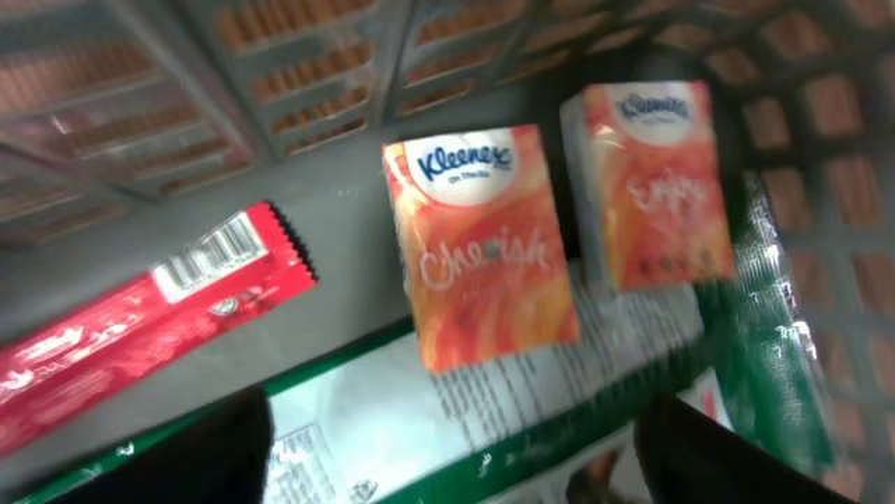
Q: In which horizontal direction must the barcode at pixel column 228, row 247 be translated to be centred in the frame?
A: Right.
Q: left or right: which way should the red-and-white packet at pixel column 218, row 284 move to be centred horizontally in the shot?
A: Right.
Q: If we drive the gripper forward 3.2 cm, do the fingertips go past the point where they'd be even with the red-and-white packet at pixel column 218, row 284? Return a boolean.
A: False
